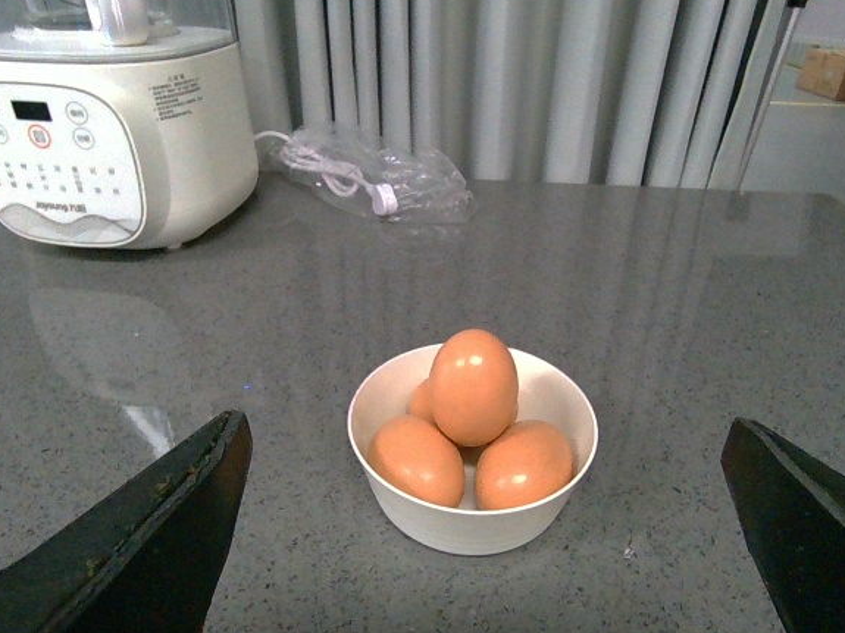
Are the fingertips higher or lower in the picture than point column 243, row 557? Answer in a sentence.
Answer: In the picture, the fingertips appear higher than point column 243, row 557.
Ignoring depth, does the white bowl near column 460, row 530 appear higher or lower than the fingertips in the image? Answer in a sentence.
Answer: In the image, the white bowl near column 460, row 530 appears lower than the fingertips.
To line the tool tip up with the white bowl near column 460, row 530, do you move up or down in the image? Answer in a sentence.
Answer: Move the hand down.
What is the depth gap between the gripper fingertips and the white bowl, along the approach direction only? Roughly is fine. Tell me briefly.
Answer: 0.09 meters or so.
